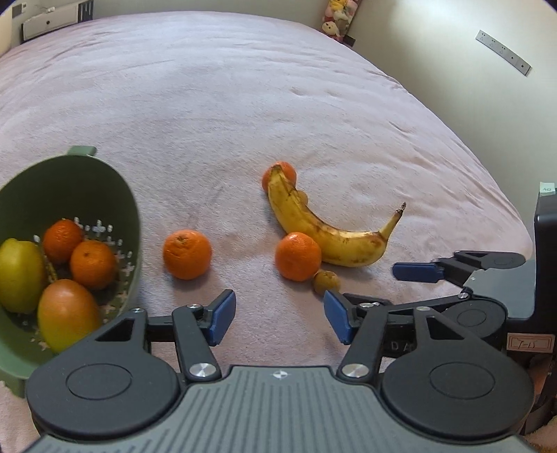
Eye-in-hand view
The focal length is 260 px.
- So how far away from us is the mango at pixel 67,313 in this picture? Roughly is fine.
- 138 millimeters
- Is the green colander at pixel 86,181 or the spot at 301,392 the nearer one?
- The spot at 301,392
- Along the viewing direction, how far away is the spot at 263,142? Roughly is fine.
- 374 millimeters
- Tell me which of the spot at 108,134 and the spot at 299,109 is more distant from the lens.
- The spot at 299,109
- What's the depth to the spot at 262,207? Roughly is fine.
- 305 millimeters
- From where this photo was taken, how far away is the spot at 103,294? Roughly is fine.
- 198 millimeters
